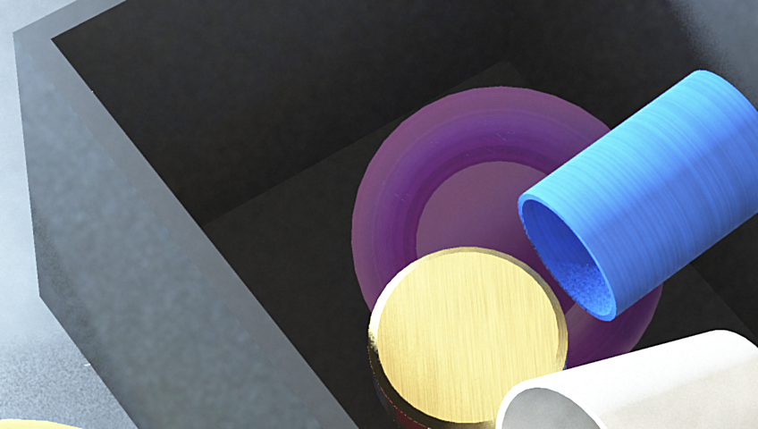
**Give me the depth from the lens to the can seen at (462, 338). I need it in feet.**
3.7 ft

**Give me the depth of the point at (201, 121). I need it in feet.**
4.2 ft

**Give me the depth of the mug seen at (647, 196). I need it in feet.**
3.8 ft

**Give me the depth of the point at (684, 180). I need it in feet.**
3.8 ft

